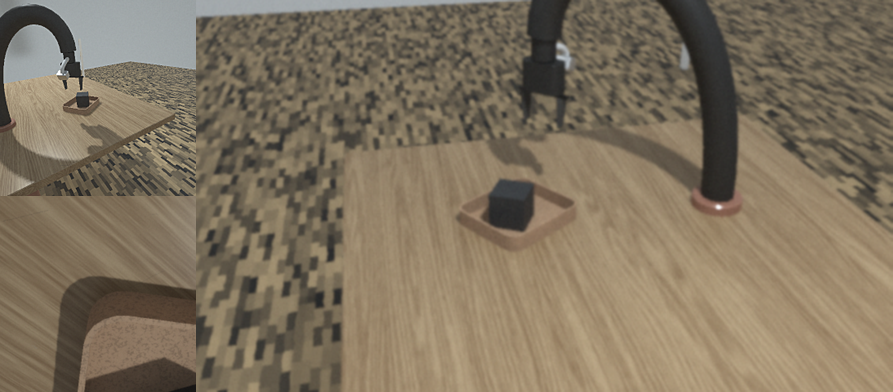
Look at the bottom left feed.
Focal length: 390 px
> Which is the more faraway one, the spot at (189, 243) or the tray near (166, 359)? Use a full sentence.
Checking the spot at (189, 243) against the tray near (166, 359), the farther from the camera turns out to be the tray near (166, 359).
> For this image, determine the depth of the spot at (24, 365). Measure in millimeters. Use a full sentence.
The distance between the lens and the spot at (24, 365) is 255 mm.
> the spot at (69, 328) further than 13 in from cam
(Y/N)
N
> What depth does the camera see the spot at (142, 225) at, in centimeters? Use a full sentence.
From the lens, the spot at (142, 225) is about 20.9 cm away.
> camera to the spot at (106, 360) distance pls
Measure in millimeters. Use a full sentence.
Relative to the camera, the spot at (106, 360) sits at a depth of 246 mm.
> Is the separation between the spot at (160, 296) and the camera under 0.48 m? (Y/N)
Y
